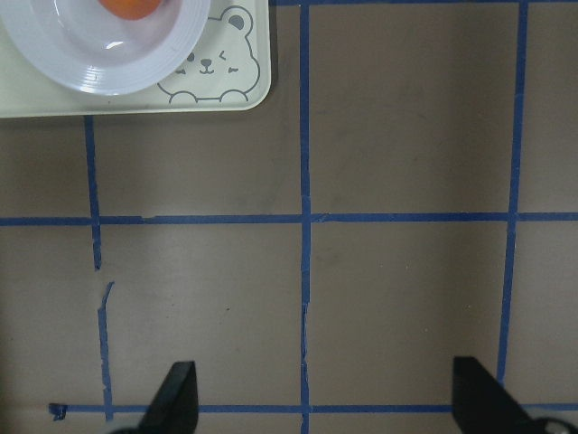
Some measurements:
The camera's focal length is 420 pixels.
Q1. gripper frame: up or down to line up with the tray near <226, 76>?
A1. up

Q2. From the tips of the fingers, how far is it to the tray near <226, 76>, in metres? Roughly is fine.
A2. 0.37 metres

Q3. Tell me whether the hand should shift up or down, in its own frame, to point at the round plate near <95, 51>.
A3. up

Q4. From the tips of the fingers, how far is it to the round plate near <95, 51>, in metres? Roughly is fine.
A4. 0.44 metres

